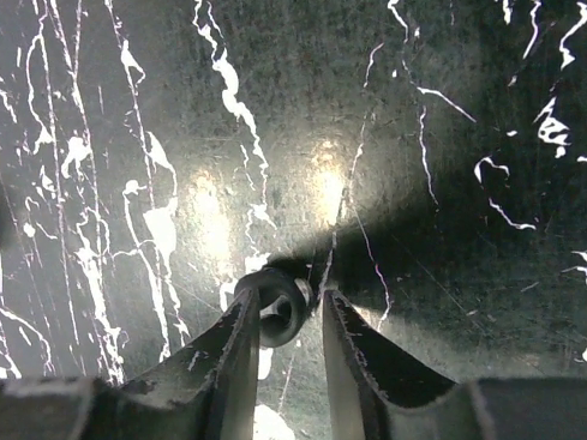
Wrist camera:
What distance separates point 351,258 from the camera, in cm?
about 14.9 cm
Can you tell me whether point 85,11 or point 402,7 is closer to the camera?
point 402,7
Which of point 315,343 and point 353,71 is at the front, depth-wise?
point 353,71
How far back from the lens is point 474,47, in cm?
about 11.8 cm
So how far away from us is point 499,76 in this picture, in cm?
about 11.7 cm
